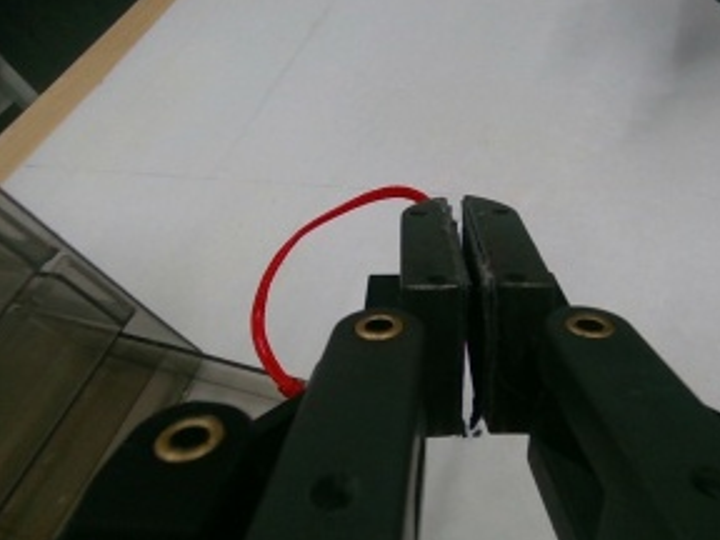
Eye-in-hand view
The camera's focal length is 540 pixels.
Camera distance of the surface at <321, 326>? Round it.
21 centimeters
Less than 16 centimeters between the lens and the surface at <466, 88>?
no
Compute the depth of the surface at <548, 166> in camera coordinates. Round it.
22 centimeters
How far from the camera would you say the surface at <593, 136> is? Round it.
22 centimeters
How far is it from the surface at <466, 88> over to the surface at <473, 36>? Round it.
4 centimeters
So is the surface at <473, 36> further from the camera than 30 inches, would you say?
no
